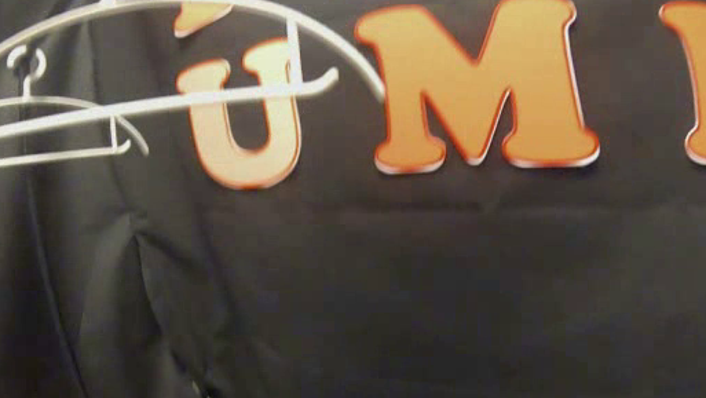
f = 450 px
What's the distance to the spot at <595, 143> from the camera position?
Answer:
59.7 centimetres
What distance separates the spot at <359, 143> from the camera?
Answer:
76.6 centimetres
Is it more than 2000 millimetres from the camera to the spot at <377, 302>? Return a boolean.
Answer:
false
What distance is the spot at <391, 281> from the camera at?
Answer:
77.4 centimetres
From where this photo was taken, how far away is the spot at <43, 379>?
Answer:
78.1 centimetres
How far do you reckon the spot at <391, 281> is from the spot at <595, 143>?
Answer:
44.0 centimetres
